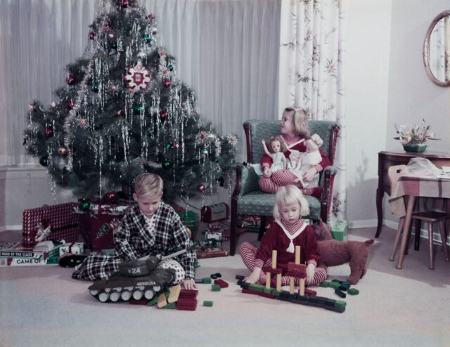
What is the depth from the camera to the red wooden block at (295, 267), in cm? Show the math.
Opposite edges: (287, 266), (306, 268)
Real span across the line of sight ≈ 10.7 cm
Span in the image = sqrt((306 - 287)^2 + (268 - 266)^2) = 19 px
Focal length ≈ 440 px
Depth = focal length * real span / span in the image = 440 * 10.7 / 19 = 247.8 cm
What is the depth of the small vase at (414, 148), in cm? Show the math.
Opposite edges: (403, 147), (426, 148)
Real span across the line of sight ≈ 20.8 cm
Span in the image = sqrt((426 - 403)^2 + (148 - 147)^2) = 23 px
Depth = focal length * real span / span in the image = 440 * 20.8 / 23 = 397.9 cm
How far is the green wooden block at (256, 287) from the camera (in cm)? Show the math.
Opposite edges: (248, 285), (265, 289)
Real span across the line of sight ≈ 10.6 cm
Span in the image = sqrt((265 - 248)^2 + (289 - 285)^2) = 17 px
Depth = focal length * real span / span in the image = 440 * 10.6 / 17 = 274.4 cm
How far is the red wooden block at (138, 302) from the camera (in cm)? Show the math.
Opposite edges: (128, 301), (148, 302)
Real span across the line of sight ≈ 11.1 cm
Span in the image = sqrt((148 - 128)^2 + (302 - 301)^2) = 20 px
Depth = focal length * real span / span in the image = 440 * 11.1 / 20 = 244.2 cm
